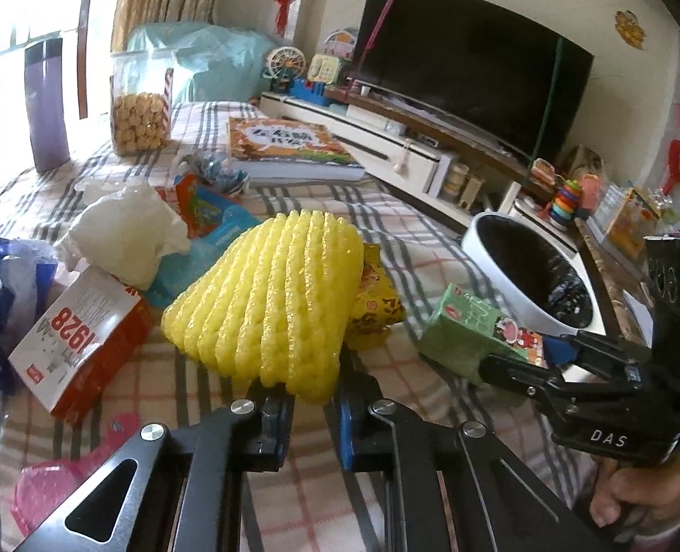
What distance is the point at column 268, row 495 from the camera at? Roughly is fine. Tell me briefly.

Approximately 11 centimetres.

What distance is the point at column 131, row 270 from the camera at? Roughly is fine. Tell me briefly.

Approximately 13 centimetres.

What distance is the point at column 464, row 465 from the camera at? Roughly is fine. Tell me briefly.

Approximately 6 centimetres.

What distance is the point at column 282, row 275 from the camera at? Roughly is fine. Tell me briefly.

Approximately 11 centimetres.

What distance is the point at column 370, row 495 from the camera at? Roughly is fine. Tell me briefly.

Approximately 12 centimetres.

